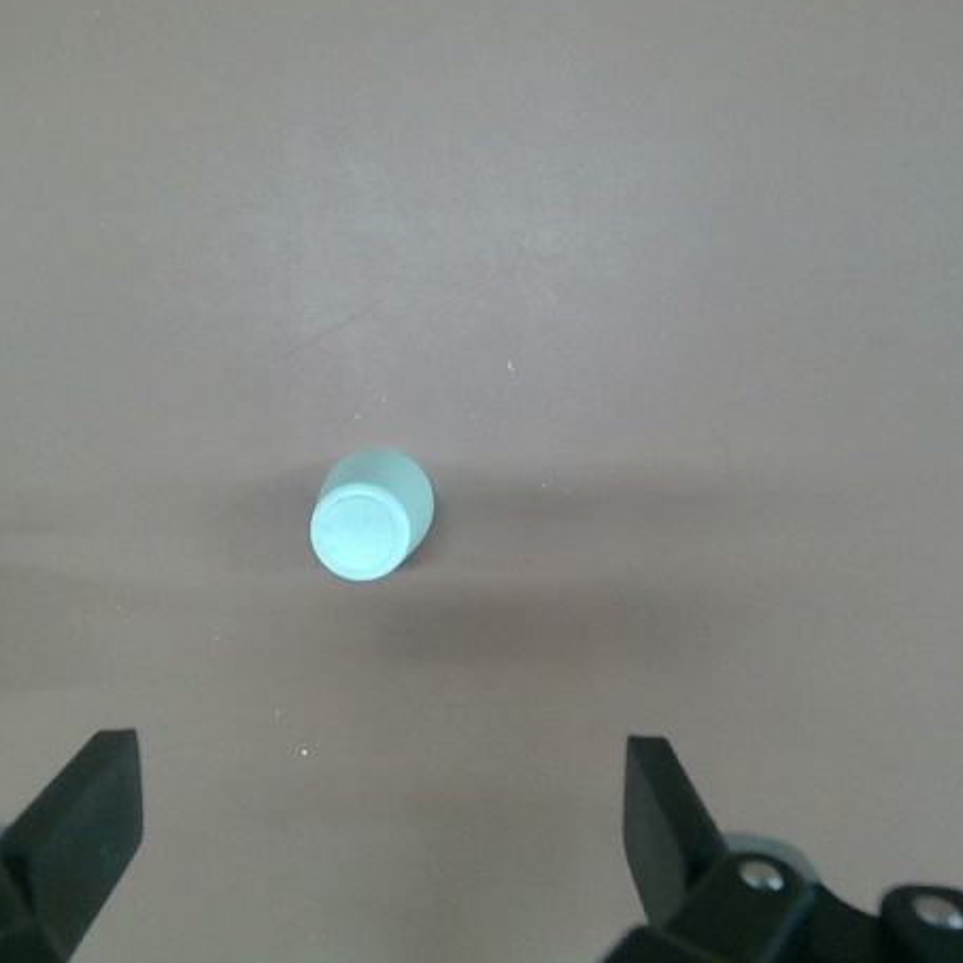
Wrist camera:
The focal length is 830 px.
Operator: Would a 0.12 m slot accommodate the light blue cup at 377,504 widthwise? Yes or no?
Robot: Yes
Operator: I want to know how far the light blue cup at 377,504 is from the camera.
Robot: 0.457 m
